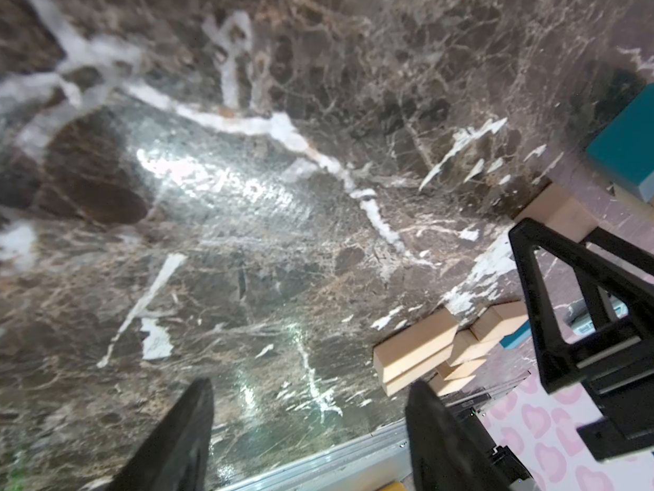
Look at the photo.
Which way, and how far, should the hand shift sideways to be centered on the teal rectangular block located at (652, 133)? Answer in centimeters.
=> Roughly 16.6 cm to the right for the teal rectangular block located at (652, 133).
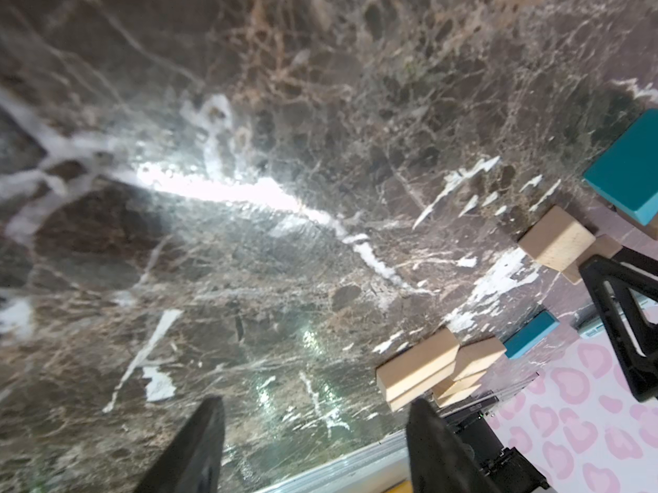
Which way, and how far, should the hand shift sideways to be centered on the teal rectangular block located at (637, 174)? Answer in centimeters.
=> Roughly 15.7 cm to the right for the teal rectangular block located at (637, 174).
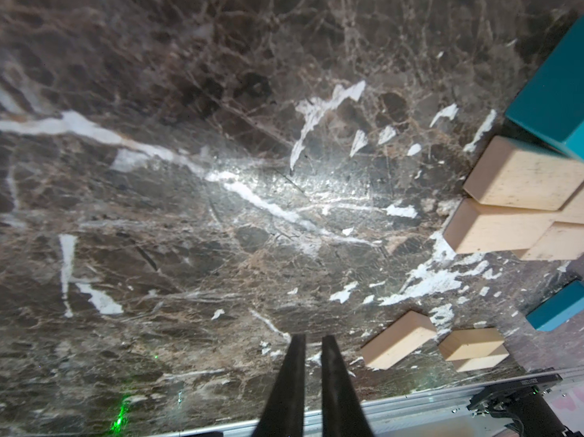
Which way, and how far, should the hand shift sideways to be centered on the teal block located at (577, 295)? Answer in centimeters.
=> Roughly 24.8 cm to the right for the teal block located at (577, 295).
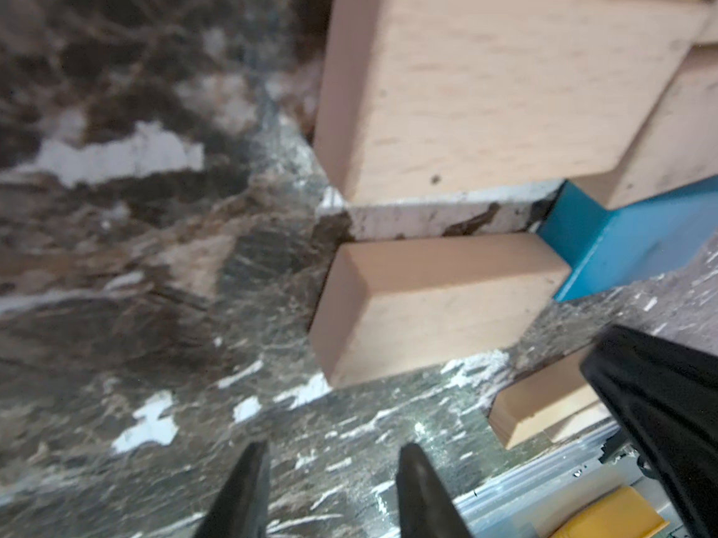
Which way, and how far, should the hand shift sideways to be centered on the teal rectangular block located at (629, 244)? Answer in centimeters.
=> Roughly 7.4 cm to the right for the teal rectangular block located at (629, 244).
